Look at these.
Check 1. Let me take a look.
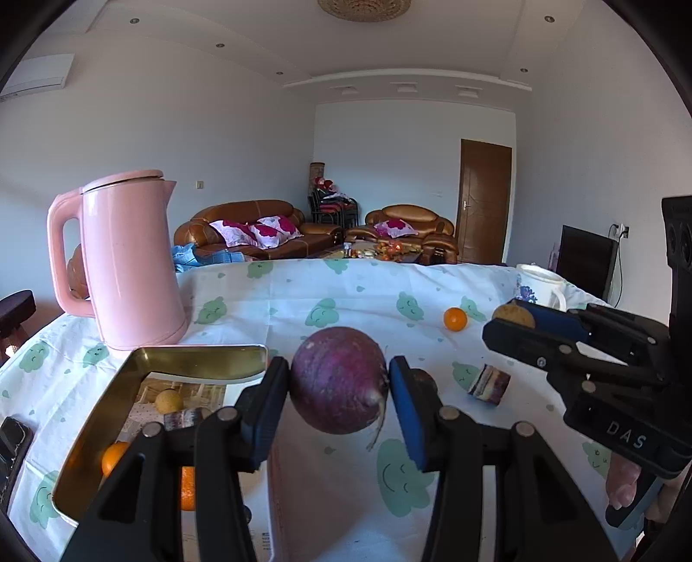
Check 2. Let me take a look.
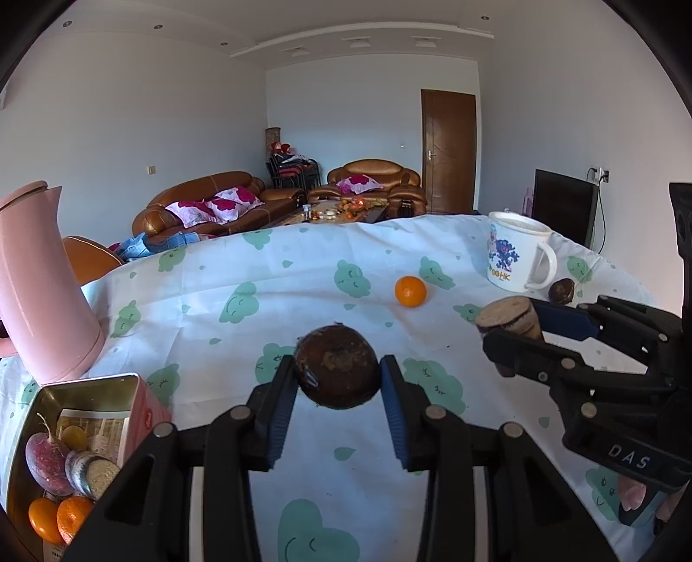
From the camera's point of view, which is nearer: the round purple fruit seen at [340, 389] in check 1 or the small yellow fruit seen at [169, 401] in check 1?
The round purple fruit.
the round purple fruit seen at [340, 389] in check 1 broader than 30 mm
Yes.
